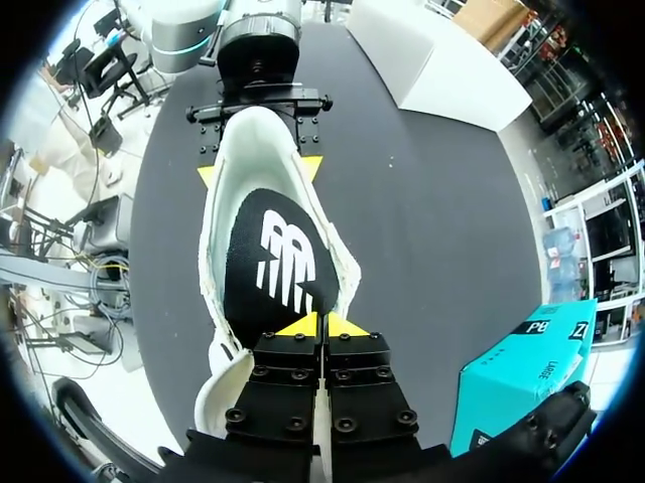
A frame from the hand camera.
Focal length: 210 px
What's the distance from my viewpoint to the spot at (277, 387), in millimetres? ~63 mm
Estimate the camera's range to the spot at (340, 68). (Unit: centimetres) ~29.9 cm
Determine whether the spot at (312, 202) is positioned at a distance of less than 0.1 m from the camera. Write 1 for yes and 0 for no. 0
